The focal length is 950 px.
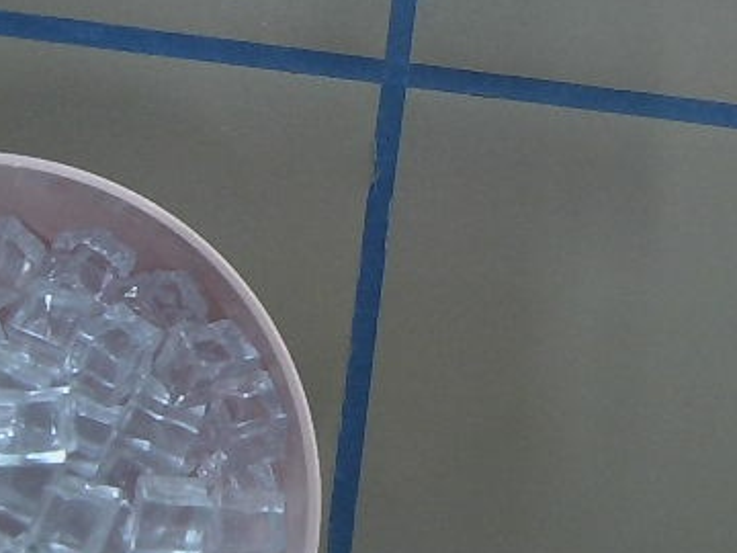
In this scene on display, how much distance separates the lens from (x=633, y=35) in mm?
380

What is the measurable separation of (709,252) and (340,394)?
159 millimetres

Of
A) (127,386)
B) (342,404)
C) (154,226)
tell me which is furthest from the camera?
(342,404)

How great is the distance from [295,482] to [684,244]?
0.187 metres

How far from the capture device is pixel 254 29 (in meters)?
0.377

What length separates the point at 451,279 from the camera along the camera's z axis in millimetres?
375

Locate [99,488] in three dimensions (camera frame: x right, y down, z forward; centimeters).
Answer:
(-8.6, 6.8, 31.4)

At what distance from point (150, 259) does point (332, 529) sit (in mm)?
128

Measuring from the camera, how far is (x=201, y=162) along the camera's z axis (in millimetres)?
374

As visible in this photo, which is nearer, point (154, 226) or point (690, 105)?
point (154, 226)

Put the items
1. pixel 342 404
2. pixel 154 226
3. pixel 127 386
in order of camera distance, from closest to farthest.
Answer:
pixel 154 226 < pixel 127 386 < pixel 342 404

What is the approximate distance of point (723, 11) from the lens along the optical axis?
15.00 inches

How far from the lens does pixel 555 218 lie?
1.234ft

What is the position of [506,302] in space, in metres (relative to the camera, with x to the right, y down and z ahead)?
(0.055, 0.010, 0.375)

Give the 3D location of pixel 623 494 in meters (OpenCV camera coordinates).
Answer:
(0.100, 0.086, 0.372)

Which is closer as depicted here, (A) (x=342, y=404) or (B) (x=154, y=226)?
(B) (x=154, y=226)

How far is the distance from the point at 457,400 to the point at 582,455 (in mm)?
54

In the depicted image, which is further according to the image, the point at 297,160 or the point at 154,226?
the point at 297,160

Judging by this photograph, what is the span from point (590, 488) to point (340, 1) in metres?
0.218

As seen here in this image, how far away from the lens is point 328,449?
0.371 metres

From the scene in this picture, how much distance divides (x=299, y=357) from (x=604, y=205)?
136 mm

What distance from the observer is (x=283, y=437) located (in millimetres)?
313

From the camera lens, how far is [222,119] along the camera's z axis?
14.77 inches
